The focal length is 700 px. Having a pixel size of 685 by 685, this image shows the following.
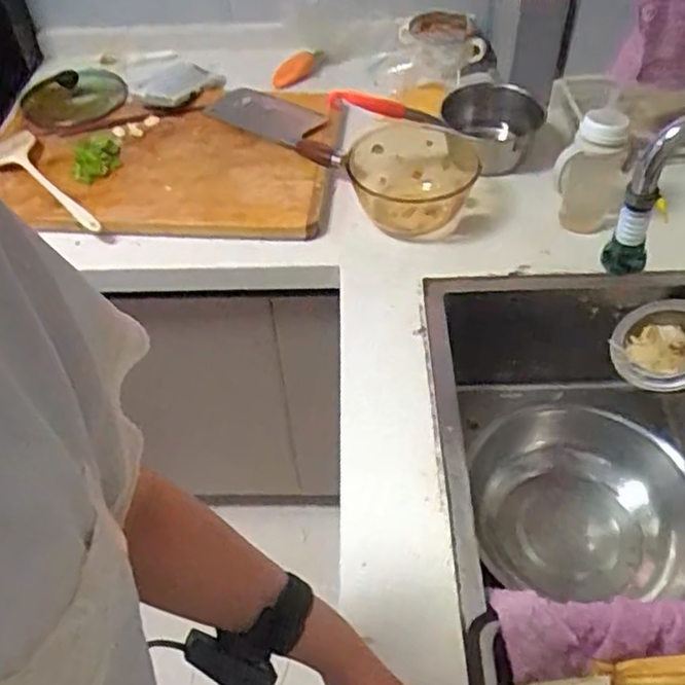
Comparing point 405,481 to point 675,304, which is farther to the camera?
point 675,304

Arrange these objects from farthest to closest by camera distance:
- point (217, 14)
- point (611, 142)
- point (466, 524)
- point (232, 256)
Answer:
point (217, 14) → point (232, 256) → point (611, 142) → point (466, 524)

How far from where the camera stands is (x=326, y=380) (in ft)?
3.640

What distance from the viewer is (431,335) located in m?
0.838

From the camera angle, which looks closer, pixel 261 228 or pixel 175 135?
pixel 261 228

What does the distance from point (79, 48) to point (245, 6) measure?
1.058 feet

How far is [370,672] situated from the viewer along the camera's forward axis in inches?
20.31

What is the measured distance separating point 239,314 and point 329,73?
468mm

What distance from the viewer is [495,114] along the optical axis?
3.675 feet

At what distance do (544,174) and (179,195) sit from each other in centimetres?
52.8

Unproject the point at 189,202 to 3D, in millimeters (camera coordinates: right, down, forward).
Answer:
(-224, -206, 1025)

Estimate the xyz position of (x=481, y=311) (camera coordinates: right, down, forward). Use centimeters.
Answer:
(17.9, -4.0, 89.8)

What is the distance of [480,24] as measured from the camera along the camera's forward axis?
1154mm

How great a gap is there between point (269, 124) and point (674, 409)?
0.720 metres

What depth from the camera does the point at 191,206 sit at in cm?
102.2

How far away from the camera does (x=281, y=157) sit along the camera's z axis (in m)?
1.047

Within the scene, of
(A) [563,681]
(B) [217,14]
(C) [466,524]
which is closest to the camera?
(A) [563,681]

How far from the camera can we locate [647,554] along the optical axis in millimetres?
791

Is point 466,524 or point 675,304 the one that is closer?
point 466,524

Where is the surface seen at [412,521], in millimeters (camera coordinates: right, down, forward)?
(69, 175, 682)

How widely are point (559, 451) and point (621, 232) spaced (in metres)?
0.340

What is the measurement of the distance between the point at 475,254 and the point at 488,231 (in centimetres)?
6.7

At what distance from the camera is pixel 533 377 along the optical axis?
0.969 metres
